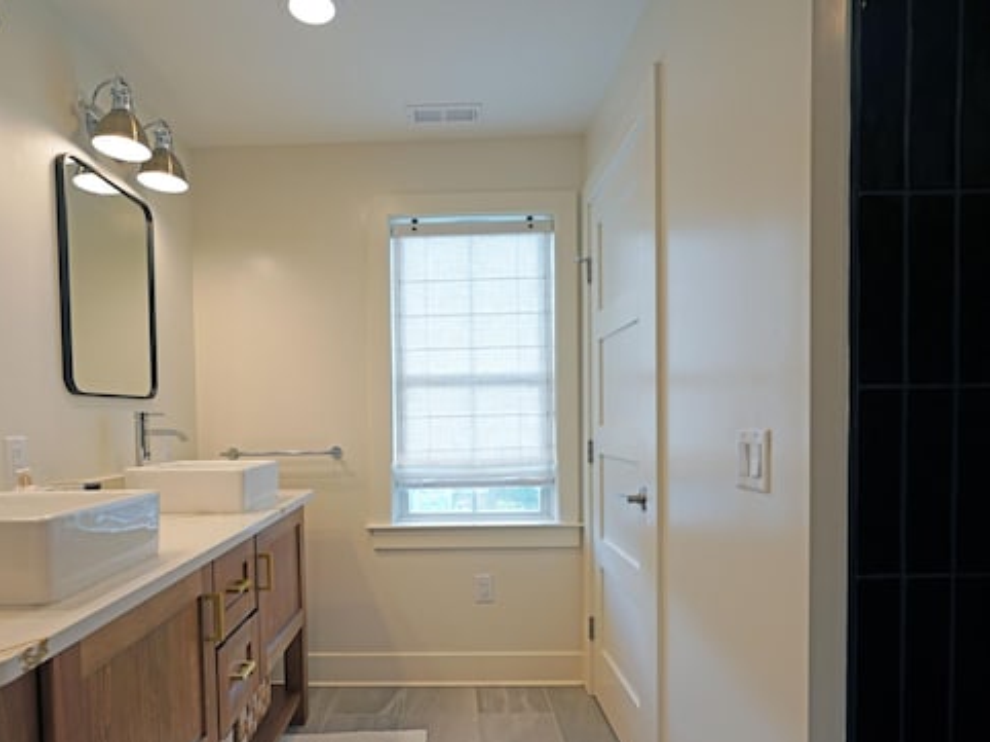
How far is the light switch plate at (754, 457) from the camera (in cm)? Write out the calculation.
Opposite edges: (755, 429), (754, 492)
Real size ≈ 11.8 cm
Size in pixels = √((755 - 754)² + (492 - 429)²) = 63 px
Focal length ≈ 630 px
Depth = focal length × real size / size in pixels = 630 × 11.8 / 63 = 118.0 cm
